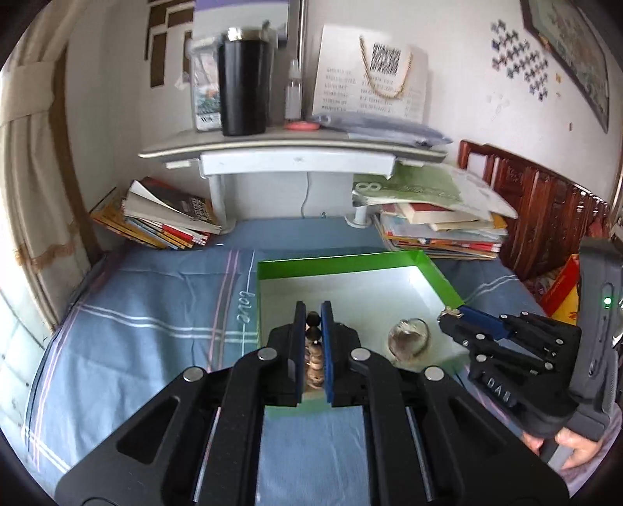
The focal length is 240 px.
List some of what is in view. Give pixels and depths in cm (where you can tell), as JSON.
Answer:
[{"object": "black travel tumbler", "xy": [243, 83], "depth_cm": 25.0}, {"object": "clear bottle", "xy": [293, 93]}, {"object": "rope handle", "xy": [366, 68]}, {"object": "small grey over-bed desk", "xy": [291, 146], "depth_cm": 27.3}, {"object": "blue sheet", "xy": [148, 311], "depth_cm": 32.3}, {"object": "carved dark-red wooden headboard", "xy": [544, 218]}]

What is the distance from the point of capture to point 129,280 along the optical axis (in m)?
0.38

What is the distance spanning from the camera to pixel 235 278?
41.5cm

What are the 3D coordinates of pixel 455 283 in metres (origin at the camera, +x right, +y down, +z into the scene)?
(0.283, 0.071, 0.406)

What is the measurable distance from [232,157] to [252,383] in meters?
0.26

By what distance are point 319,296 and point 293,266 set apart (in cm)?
6.8

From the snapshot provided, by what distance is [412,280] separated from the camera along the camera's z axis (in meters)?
0.40

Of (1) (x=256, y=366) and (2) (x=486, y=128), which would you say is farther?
(2) (x=486, y=128)

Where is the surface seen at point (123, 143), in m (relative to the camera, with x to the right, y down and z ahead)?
(-0.493, -0.272, 0.440)

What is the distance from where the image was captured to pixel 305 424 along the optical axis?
0.22 meters

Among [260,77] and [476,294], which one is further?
[476,294]

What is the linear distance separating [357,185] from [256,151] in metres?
0.19

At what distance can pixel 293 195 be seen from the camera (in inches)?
24.06

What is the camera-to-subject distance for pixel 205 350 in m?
0.29

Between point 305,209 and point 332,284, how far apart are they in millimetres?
308

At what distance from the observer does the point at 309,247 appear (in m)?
0.52

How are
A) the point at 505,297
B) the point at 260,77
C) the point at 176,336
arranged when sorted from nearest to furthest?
the point at 260,77, the point at 176,336, the point at 505,297

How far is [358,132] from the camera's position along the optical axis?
0.32 metres
